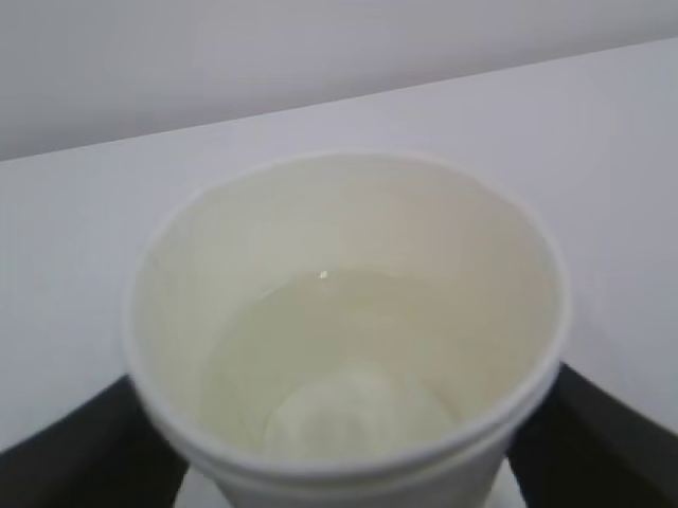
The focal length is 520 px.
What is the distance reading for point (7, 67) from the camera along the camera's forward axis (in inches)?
12.96

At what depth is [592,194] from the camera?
24.2cm

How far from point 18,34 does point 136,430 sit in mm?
321

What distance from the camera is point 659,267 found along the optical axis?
0.201 metres

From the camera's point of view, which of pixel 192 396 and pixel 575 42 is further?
pixel 575 42

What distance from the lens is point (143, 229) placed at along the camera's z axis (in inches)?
9.88

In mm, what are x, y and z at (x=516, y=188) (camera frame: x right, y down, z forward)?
(85, -23, 251)

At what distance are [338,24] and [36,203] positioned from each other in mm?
218

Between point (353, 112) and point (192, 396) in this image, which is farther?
point (353, 112)

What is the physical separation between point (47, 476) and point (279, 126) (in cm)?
28.3

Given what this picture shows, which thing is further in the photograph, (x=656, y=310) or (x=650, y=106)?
(x=650, y=106)

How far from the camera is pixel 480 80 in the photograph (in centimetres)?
36.0

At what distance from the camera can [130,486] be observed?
8.6 cm

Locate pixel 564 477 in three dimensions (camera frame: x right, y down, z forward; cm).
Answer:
(3.8, 4.0, 8.8)

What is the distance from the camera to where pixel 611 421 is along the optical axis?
8.1 centimetres

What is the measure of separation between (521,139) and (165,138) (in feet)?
0.707

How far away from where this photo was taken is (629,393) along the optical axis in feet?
0.522

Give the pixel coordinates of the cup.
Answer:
(343, 316)
